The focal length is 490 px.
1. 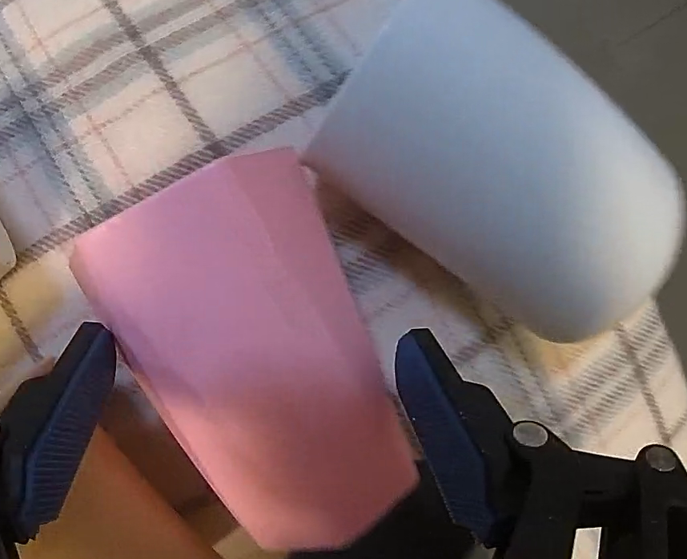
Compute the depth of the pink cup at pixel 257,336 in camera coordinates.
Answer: 9.8 centimetres
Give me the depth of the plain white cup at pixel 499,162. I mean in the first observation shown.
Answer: 10.4 centimetres
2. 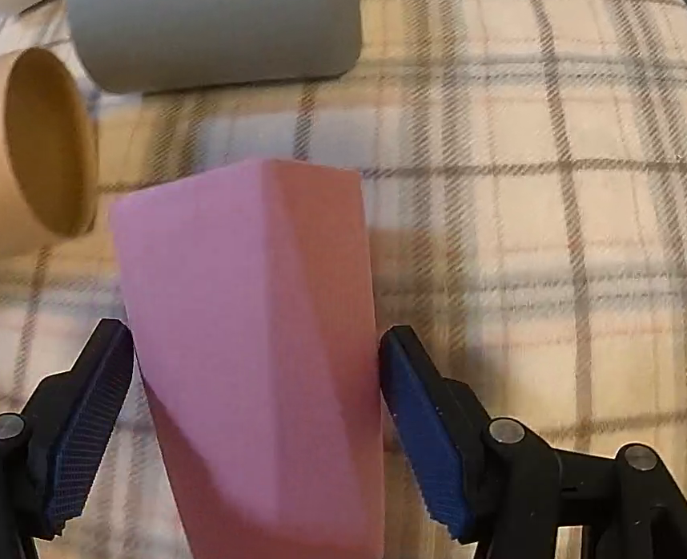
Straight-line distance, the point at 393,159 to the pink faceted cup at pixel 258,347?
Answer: 10.1 centimetres
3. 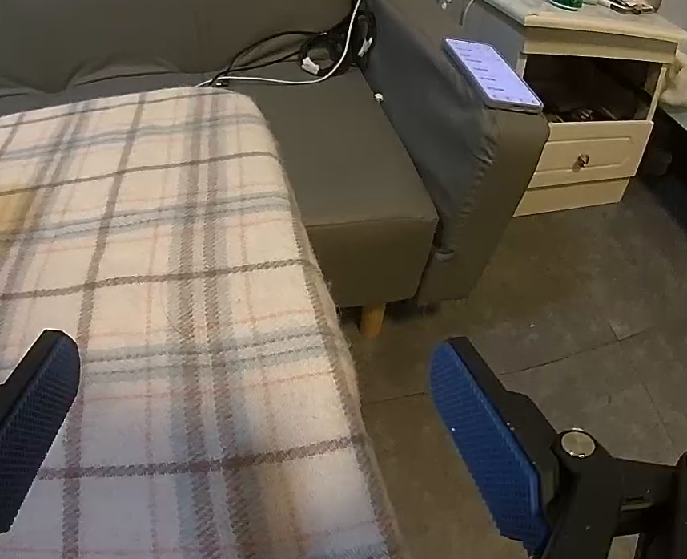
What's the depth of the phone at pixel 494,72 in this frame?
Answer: 53.4 centimetres
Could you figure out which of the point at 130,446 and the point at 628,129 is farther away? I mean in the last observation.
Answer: the point at 628,129
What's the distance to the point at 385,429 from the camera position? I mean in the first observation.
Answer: 11.6 centimetres
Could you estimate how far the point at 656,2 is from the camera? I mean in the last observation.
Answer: 92.5 centimetres
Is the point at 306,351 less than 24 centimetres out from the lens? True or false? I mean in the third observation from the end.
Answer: true
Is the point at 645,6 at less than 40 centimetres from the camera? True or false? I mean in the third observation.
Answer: false
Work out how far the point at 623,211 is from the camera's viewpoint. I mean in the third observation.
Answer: 106.8 centimetres
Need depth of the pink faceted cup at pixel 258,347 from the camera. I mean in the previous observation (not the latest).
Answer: 9.6 centimetres
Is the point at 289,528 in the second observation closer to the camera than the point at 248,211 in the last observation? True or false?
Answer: true
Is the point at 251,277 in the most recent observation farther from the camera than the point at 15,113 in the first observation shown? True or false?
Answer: true
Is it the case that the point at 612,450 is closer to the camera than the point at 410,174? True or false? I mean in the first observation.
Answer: false
